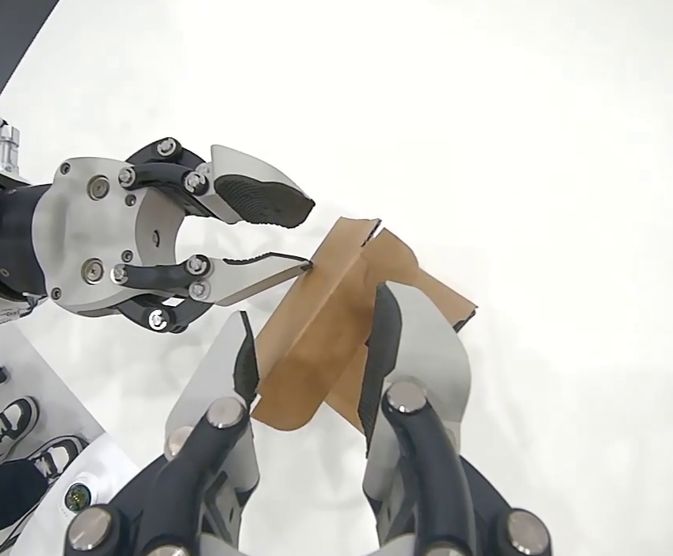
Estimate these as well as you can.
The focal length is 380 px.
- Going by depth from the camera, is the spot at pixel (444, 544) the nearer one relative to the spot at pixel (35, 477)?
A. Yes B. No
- A
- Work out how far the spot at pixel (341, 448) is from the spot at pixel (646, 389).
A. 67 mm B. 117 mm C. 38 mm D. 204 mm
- D
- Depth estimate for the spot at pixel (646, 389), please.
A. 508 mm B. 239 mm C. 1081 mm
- B
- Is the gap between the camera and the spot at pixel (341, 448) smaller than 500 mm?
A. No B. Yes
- B
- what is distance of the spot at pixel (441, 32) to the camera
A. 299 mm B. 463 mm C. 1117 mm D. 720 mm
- A
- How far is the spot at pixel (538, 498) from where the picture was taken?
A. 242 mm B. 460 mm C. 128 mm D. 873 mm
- A
